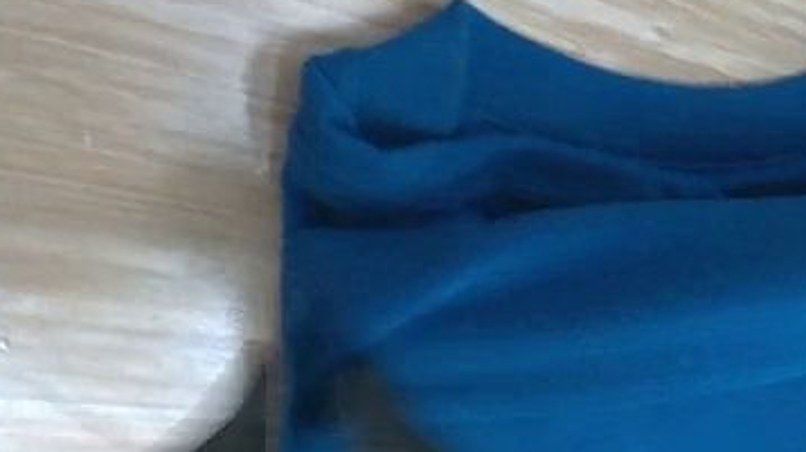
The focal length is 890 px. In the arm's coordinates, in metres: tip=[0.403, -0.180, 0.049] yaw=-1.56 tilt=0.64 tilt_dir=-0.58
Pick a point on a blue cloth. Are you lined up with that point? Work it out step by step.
Blue cloth: at (620, 284)
Going straight down, the gripper lands at: (273, 321)
Gap right in the image ~ 0.070 m
Gap up in the image ~ 0.002 m
Image right, in the arm's axes = (cos(yaw), sin(yaw)) = (cos(-1.56), sin(-1.56)) = (0.011, -1.000)
Image up, in the arm's axes = (-sin(yaw), cos(yaw)) = (1.000, 0.011)
Move = gap right * image right + gap up * image up = 0.070 * (0.011, -1.000) + 0.002 * (1.000, 0.011) = (0.003, -0.070) m
Goal = tip + move = (0.403, -0.180) + (0.003, -0.070) = (0.406, -0.250) m
Distance to move = sqrt(0.003**2 + (-0.070)**2) = 0.070 m
Lined up (within 0.02 m)? 0.070 >= 0.02, so no
